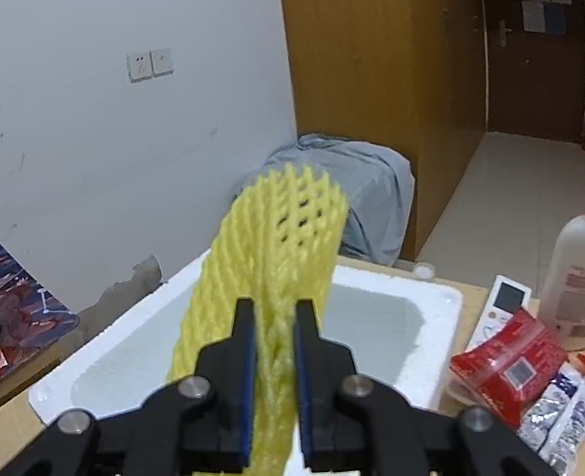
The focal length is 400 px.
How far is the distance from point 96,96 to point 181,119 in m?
0.34

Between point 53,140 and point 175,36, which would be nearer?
point 53,140

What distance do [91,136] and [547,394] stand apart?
1154mm

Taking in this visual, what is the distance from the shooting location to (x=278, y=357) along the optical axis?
11.0cm

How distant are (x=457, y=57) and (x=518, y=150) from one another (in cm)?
139.9

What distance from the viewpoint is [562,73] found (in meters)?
2.85

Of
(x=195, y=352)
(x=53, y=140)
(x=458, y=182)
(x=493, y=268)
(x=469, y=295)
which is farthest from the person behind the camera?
(x=458, y=182)

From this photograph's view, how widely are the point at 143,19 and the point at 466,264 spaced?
1.69 meters

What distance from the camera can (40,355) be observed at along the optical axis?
0.42 meters

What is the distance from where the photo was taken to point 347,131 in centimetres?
169.9

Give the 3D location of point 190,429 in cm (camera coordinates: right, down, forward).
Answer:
(-2.0, 4.0, 7.2)

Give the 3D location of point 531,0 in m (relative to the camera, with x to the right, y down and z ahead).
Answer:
(2.285, -2.145, 2.679)

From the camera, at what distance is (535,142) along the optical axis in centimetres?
317.8

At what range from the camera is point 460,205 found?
228.0 centimetres

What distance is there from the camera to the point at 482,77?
3143 millimetres

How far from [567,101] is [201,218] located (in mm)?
3556

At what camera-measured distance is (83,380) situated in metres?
0.18

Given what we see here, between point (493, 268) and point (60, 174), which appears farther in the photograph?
point (493, 268)

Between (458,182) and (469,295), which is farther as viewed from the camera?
(458,182)

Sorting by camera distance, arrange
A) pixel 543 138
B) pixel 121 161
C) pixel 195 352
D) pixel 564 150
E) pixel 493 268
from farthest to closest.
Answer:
1. pixel 543 138
2. pixel 564 150
3. pixel 493 268
4. pixel 121 161
5. pixel 195 352

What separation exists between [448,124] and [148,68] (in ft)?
5.37

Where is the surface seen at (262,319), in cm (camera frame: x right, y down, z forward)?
(-0.9, 2.4, 11.4)

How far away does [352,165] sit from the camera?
4.940ft
